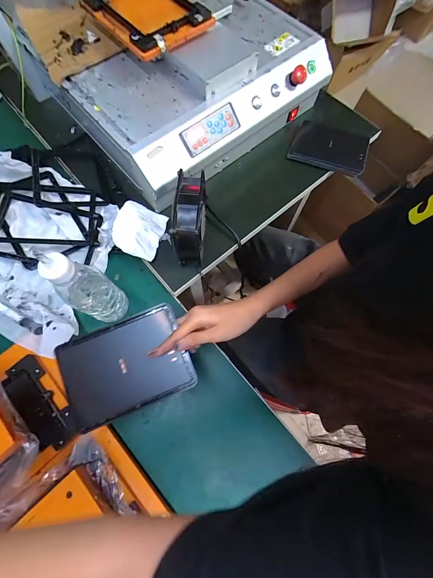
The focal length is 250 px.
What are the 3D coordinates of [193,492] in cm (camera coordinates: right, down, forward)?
(-3.3, 29.6, 36.7)

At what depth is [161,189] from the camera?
0.435 m

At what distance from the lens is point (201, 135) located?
0.436 meters

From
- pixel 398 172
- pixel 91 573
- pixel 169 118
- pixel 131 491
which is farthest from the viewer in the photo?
pixel 398 172

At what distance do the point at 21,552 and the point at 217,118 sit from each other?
544 mm

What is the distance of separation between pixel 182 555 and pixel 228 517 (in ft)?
0.111

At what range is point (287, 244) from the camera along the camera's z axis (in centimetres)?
67.4

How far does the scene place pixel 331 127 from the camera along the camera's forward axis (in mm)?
566

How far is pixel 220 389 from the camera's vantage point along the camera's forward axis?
424 millimetres

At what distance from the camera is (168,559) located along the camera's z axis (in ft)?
0.444

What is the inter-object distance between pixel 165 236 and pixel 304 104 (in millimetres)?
433

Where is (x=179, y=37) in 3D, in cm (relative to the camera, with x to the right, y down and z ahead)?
(-6.1, -41.5, 41.8)

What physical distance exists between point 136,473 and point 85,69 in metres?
0.681

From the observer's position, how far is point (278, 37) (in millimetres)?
484

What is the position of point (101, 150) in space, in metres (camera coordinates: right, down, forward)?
(-0.243, -0.292, 0.533)

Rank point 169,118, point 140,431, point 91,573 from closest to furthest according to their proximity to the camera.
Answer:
point 91,573, point 140,431, point 169,118

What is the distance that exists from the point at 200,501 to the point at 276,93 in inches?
27.25

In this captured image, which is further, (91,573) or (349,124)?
(349,124)

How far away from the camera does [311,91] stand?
0.510 m

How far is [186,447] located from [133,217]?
40.0cm

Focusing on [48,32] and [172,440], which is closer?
[172,440]

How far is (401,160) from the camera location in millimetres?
891

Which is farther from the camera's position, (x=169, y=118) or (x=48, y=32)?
(x=48, y=32)
